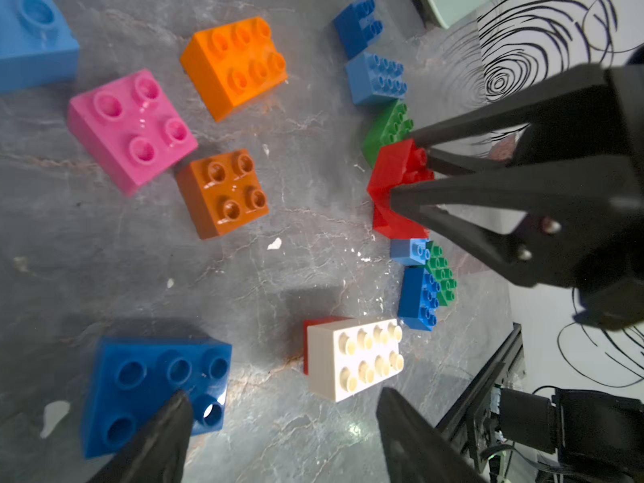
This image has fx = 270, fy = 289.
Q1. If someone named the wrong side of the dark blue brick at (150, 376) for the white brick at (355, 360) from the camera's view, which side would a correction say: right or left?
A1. right

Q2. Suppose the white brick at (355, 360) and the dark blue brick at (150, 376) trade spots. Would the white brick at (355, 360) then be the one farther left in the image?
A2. yes

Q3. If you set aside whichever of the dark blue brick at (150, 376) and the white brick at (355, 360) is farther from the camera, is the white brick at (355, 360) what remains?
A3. no

